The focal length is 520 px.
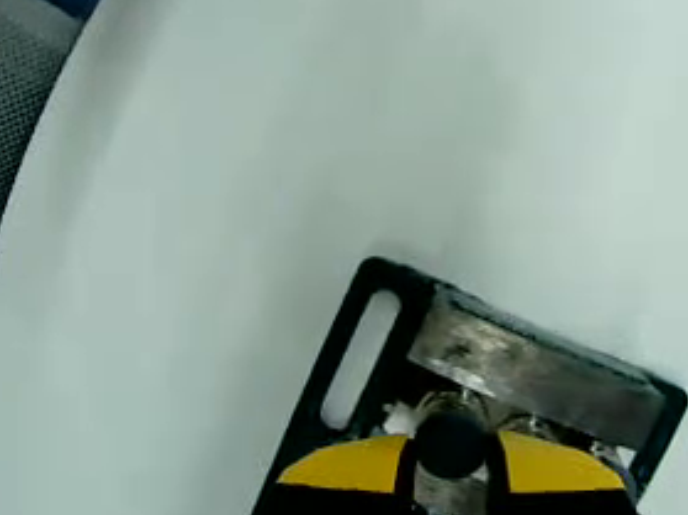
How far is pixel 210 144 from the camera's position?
20.8 cm

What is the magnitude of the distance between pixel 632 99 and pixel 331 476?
6.85 inches

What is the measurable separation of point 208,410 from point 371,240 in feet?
0.322

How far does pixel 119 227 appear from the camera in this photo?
0.712ft

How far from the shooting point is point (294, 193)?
0.657ft

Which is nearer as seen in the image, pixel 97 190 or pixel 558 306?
pixel 558 306

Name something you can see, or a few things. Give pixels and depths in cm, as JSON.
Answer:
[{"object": "small dark round rubber stopper", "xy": [447, 442], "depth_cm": 11.7}, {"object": "vise", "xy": [371, 353], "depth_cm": 19.2}]

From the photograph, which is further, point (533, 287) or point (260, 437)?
point (260, 437)

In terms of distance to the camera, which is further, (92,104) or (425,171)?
(92,104)

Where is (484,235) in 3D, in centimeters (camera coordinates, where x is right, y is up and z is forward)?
(5.1, 0.8, 18.6)

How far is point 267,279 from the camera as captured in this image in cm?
20.2

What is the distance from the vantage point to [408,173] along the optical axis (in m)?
0.192

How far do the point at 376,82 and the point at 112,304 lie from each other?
14.8cm

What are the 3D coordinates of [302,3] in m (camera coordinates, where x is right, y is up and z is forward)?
(-0.021, 0.106, 0.202)

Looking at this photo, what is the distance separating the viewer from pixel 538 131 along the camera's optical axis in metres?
0.182

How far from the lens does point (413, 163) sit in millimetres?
191

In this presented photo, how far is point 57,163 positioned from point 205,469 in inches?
6.11

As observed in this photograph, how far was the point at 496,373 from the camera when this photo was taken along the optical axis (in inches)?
5.59
